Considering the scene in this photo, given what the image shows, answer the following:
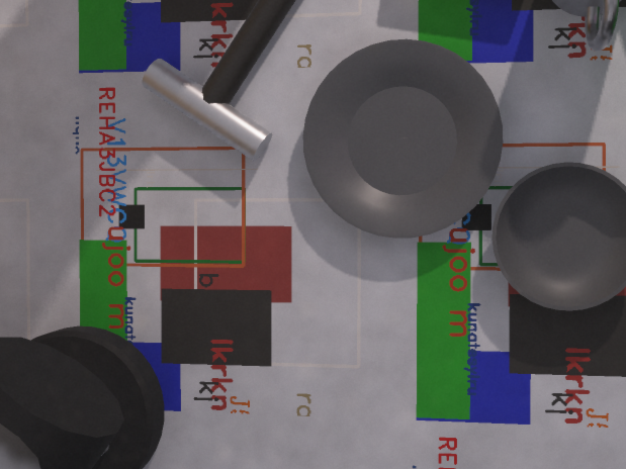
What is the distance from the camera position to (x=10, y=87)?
0.674m

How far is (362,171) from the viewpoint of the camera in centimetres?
62.9

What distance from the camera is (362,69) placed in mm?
617

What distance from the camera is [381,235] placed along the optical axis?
61.3cm

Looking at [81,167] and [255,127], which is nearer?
[255,127]

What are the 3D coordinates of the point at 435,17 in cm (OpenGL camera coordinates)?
(9.6, 17.1, -62.3)

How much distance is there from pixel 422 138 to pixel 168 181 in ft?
0.692

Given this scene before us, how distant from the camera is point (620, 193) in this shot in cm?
58.7

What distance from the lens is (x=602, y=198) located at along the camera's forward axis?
59.9 centimetres

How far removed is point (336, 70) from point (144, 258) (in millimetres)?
222

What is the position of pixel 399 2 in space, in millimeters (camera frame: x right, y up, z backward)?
(69, 184, -626)

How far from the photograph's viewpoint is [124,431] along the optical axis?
2.063 ft

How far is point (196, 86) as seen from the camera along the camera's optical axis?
0.630 meters

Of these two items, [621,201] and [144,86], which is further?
[144,86]

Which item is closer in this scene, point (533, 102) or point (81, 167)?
point (533, 102)

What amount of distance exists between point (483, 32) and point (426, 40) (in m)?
0.045

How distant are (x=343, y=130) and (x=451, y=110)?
8.6cm

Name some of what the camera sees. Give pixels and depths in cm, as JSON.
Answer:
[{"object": "hammer", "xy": [226, 79], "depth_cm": 62.2}, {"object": "bowl", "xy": [566, 236], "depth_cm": 60.8}, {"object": "plate", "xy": [403, 138], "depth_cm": 62.4}]
